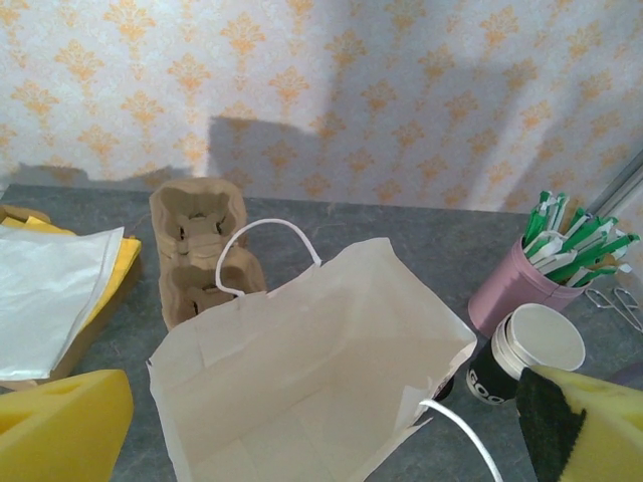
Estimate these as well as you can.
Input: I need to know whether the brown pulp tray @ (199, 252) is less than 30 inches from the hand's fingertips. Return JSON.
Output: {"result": true}
